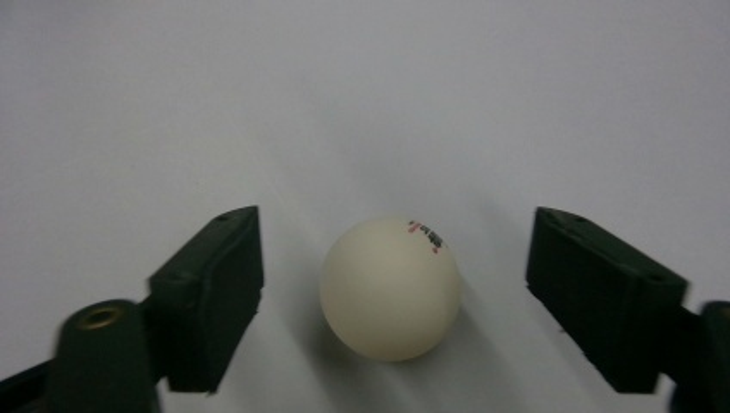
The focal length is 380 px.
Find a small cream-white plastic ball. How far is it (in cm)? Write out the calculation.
Position in the image: (391, 286)
Edge pixels: (390, 217), (390, 360)
Size in the image = 360 - 217 = 143 px
Real size ≈ 3.7 cm
Distance = focal length × real size / size in the image = 380 × 3.7 / 143 = 9.8 cm
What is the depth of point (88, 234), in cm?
12.9
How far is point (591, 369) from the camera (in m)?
0.12
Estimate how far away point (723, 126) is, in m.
0.16
